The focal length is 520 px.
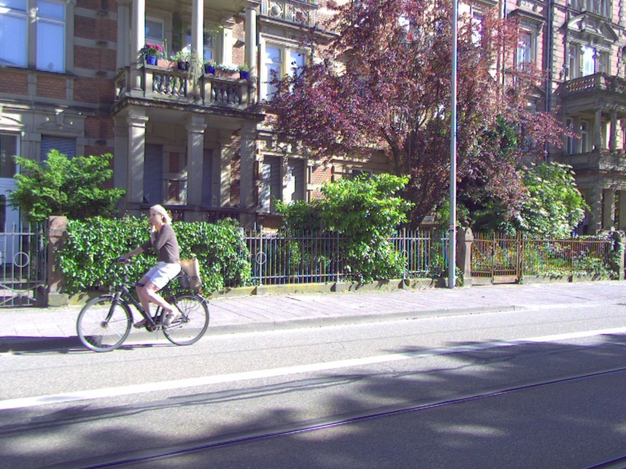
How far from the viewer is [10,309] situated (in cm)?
835

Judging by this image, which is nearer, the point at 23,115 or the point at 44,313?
the point at 44,313

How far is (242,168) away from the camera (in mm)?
15437

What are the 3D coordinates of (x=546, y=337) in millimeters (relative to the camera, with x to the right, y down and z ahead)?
(3394, 1465, 8252)

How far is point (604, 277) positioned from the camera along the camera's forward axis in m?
18.7

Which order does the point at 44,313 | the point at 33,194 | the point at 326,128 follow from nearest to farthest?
the point at 44,313 < the point at 33,194 < the point at 326,128

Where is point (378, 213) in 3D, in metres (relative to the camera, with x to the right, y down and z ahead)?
(1.47, -0.47, 12.49)

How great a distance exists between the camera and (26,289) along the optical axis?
410 inches

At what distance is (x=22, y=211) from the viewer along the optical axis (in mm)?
11386

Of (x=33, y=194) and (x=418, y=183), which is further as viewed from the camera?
(x=418, y=183)

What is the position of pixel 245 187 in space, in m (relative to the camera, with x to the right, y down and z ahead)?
(-2.06, -1.35, 15.54)

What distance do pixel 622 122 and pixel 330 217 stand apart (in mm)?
21807

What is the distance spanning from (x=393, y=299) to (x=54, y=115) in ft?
34.4

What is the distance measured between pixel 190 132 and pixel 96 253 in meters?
6.20

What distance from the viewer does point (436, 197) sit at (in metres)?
15.7

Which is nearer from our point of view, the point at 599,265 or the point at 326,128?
the point at 326,128

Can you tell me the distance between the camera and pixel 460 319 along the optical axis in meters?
9.88

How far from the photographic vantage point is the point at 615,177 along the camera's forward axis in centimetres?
2725

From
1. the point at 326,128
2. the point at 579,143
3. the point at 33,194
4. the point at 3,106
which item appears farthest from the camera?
the point at 579,143

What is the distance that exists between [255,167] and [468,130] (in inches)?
271

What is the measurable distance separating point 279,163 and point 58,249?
35.1 ft

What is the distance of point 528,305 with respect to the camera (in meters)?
12.3

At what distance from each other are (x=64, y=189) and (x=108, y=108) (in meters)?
3.92
